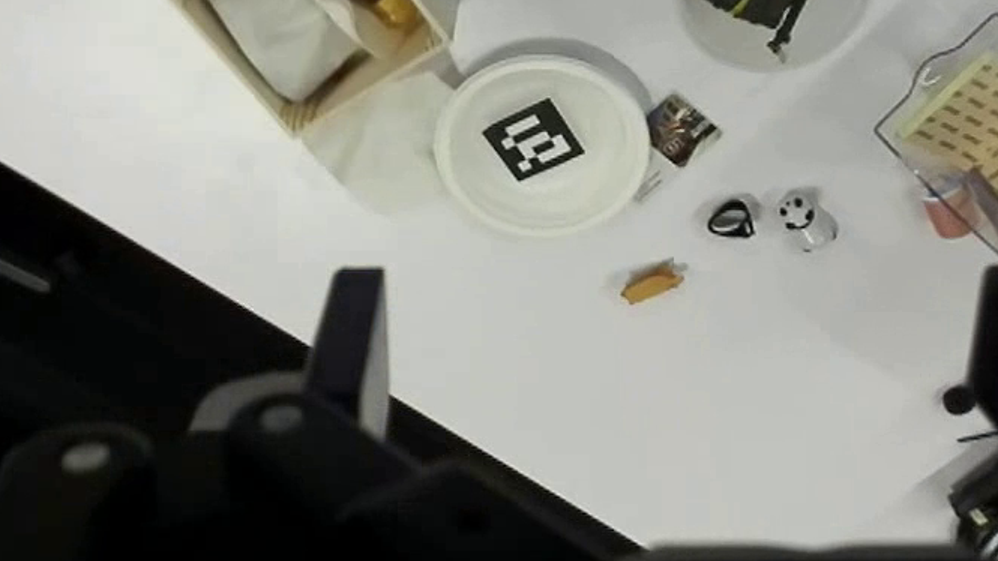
(1) Hey, how wide's the white lid located at (539, 126)?
a. 22 centimeters
b. 15 centimeters
Solution: b
